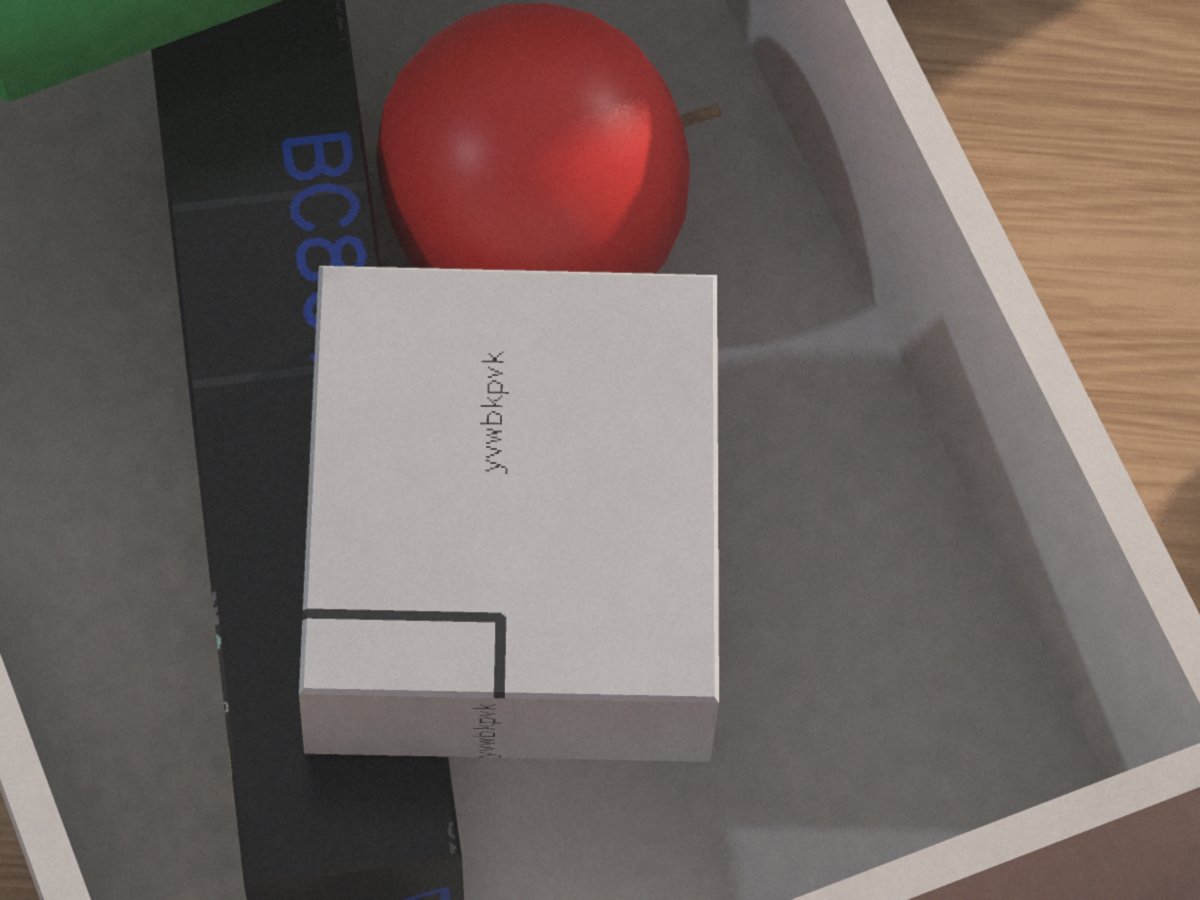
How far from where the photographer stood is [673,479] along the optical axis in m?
0.70

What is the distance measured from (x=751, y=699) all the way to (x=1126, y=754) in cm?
7.2

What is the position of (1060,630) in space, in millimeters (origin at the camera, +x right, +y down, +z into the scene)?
(86, 34, 745)

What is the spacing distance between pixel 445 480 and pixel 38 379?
12.2 centimetres

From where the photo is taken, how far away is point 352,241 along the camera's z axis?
2.450ft

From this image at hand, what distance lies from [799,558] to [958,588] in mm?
31

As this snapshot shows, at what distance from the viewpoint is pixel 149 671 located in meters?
0.76

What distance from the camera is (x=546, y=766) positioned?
2.455 ft

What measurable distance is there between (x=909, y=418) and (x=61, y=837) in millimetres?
203

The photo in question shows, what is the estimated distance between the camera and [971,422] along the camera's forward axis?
29.68 inches

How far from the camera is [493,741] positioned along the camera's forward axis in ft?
2.28

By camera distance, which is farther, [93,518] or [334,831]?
[93,518]

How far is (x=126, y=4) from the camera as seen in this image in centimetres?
72.7

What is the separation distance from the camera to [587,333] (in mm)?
708

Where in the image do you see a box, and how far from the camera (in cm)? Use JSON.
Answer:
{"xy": [512, 516], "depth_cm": 69.2}

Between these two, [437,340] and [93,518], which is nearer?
[437,340]

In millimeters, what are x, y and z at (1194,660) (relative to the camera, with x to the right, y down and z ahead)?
(101, 36, 681)
